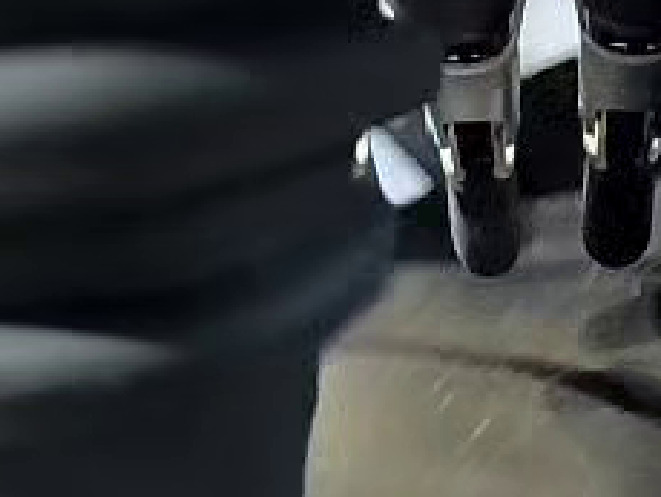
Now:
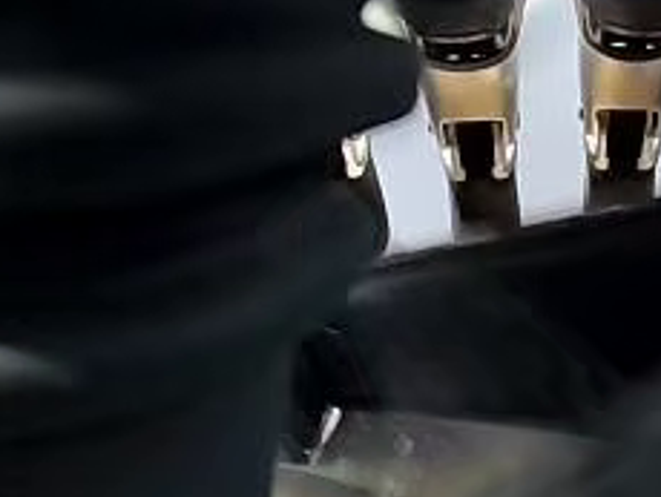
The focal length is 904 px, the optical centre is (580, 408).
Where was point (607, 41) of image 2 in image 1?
on the gripper
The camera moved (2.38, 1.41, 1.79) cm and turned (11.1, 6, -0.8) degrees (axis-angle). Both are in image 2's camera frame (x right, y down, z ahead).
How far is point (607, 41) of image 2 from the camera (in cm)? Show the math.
In image 1: it moves with the camera, so can't triangulate
Depth by eye ≈ 12.3 cm
